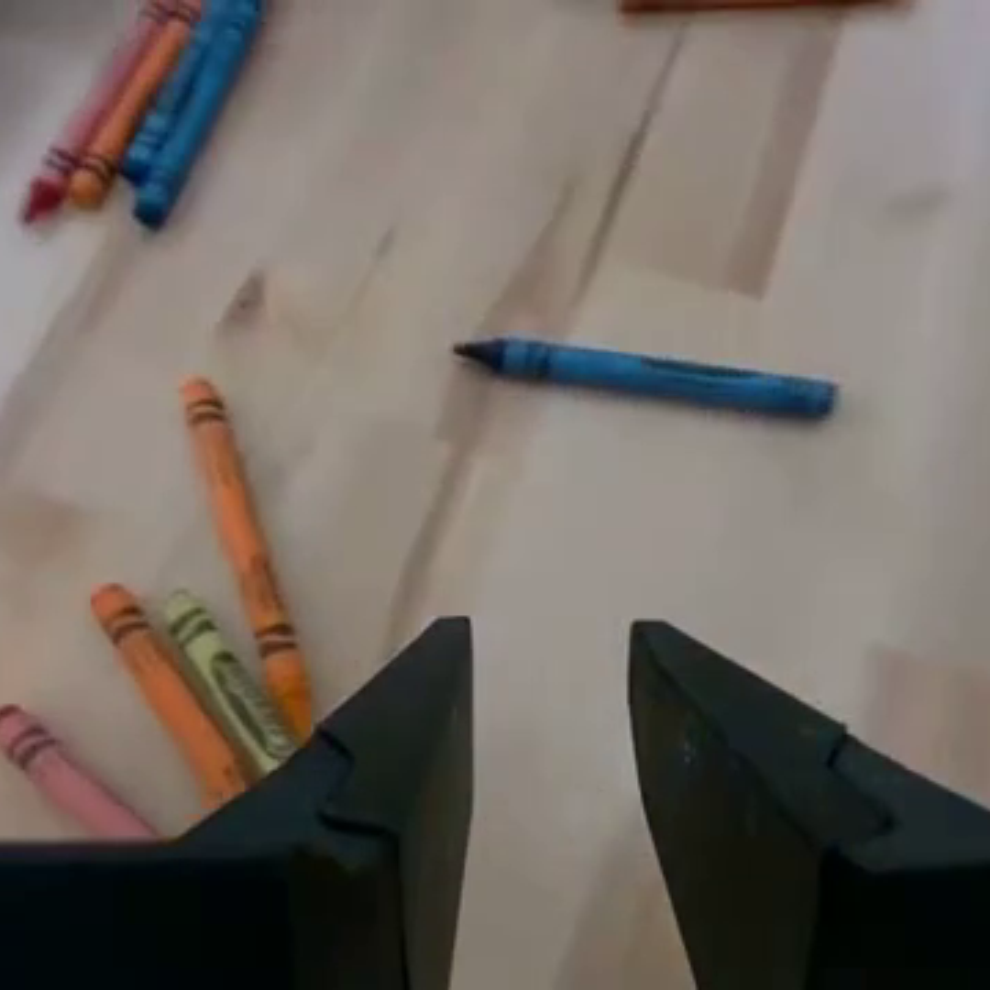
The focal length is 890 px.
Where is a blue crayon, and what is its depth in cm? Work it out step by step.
Position in the image: (719, 386)
Endpoints: (454, 349), (833, 402)
Apparent size = sqrt((833 - 454)^2 + (402 - 349)^2) = 383 px
Physical size ≈ 9.1 cm
Depth = focal length * physical size / apparent size = 890 * 9.1 / 383 = 21.1 cm
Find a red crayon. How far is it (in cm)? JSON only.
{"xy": [15, 730], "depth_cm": 18.9}
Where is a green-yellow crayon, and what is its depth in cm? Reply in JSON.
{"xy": [224, 683], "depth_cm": 18.9}
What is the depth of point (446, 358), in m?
0.224
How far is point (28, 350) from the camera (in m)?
0.232
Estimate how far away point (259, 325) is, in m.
0.231
